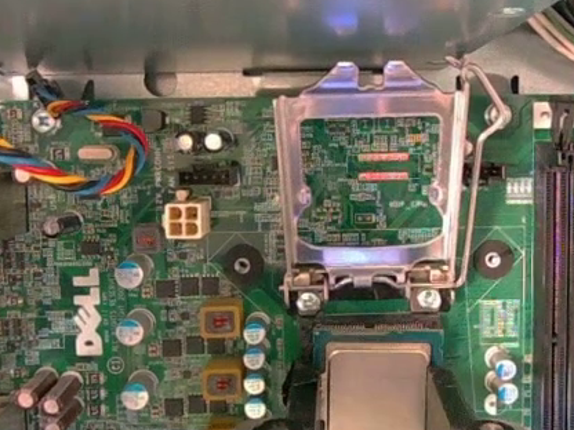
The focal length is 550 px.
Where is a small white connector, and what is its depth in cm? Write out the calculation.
Location: (185, 218)
Endpoints: (163, 219), (209, 219)
Apparent size = 209 − 163 = 46 px
Real size ≈ 1.2 cm
Depth = focal length × real size / apparent size = 550 × 1.2 / 46 = 14.3 cm
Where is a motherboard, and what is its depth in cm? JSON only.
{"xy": [148, 310], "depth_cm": 16.4}
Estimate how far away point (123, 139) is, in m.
0.161
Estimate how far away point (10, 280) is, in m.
0.162
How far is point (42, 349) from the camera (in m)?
0.164
